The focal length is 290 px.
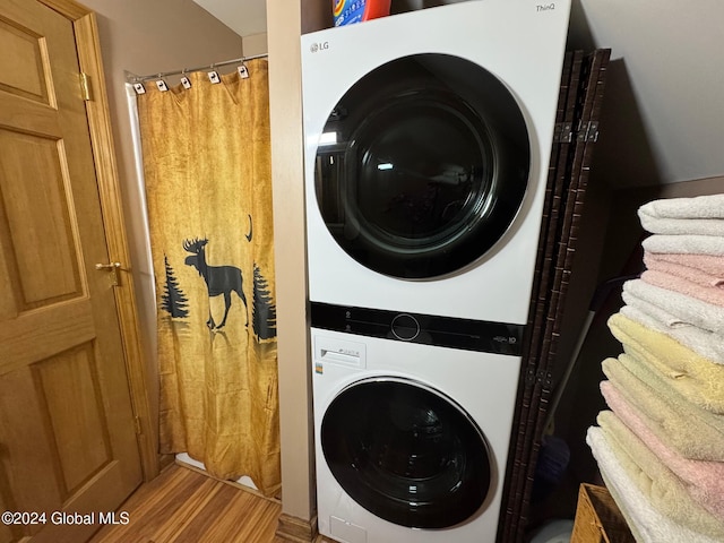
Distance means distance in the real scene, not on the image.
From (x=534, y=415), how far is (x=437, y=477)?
39 centimetres

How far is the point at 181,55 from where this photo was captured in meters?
1.53

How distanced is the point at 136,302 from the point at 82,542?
992 millimetres

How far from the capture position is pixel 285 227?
993 millimetres

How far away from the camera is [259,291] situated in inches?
47.6

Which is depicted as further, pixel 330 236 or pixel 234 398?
pixel 234 398

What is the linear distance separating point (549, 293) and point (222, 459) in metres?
1.61

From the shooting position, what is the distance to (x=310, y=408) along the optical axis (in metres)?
1.09

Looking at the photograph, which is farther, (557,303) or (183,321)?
(183,321)

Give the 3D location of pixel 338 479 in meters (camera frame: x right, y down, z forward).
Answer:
(-0.08, 0.74, 1.03)

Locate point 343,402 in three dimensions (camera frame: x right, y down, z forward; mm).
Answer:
(-63, 442, 976)

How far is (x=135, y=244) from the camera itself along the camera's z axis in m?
1.37

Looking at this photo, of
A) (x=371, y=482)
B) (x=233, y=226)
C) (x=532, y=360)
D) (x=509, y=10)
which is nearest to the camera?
(x=509, y=10)

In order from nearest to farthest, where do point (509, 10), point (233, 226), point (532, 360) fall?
1. point (509, 10)
2. point (532, 360)
3. point (233, 226)

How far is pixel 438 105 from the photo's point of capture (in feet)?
2.44

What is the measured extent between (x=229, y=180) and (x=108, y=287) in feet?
2.38

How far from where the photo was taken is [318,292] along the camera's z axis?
38.4 inches

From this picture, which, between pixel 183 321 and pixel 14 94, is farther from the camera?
pixel 183 321

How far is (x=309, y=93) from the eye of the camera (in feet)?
2.84

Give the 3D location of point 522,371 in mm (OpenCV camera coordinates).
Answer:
(467, 292, 842)

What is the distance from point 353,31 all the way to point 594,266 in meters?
1.51

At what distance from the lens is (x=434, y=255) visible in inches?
30.9

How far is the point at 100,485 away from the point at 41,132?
4.76 ft
